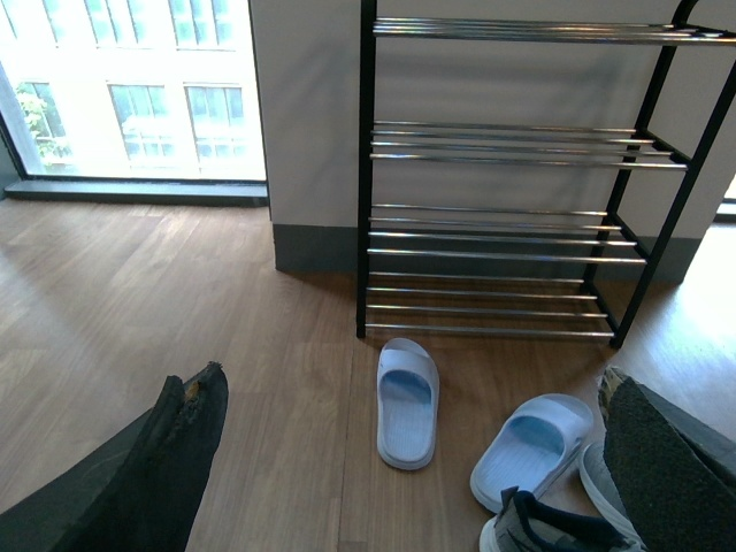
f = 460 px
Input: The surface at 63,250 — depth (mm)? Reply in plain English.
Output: Relative to the camera, the surface at 63,250 sits at a depth of 1132 millimetres.
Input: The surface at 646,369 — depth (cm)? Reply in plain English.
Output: The surface at 646,369 sits 87.2 centimetres from the camera.
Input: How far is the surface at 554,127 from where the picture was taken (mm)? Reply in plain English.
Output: In camera coordinates, the surface at 554,127 has a depth of 831 millimetres.
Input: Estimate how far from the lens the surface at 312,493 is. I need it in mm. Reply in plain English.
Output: From where the picture was taken, the surface at 312,493 is about 616 millimetres away.
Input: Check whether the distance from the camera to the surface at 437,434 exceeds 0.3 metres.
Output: Yes
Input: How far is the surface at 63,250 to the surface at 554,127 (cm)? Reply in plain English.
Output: As the crow flies, the surface at 63,250 to the surface at 554,127 is 115.5 centimetres.
